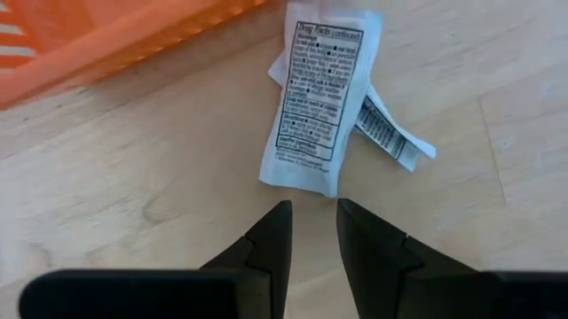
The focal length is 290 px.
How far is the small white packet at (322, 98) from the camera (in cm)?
10.2
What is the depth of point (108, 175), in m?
0.112
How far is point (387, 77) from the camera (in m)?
0.104
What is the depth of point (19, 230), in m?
0.118
